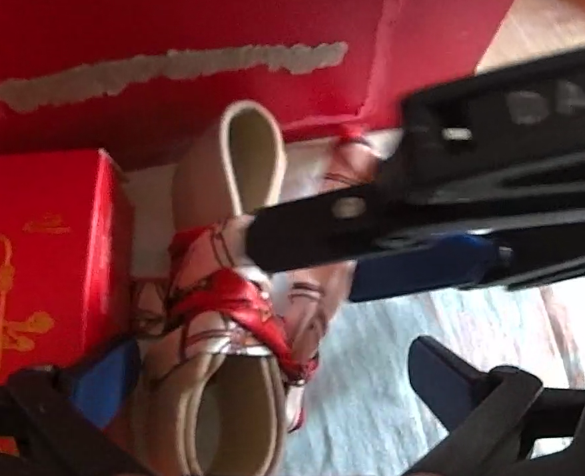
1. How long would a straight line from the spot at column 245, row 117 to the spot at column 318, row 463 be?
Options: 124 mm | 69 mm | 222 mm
124 mm
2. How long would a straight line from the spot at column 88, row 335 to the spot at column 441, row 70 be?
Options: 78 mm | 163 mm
163 mm
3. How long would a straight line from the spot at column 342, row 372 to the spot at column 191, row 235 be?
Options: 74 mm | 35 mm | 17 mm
74 mm
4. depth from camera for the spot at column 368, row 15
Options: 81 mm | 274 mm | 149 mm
149 mm
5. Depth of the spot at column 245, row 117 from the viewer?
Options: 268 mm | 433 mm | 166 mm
166 mm
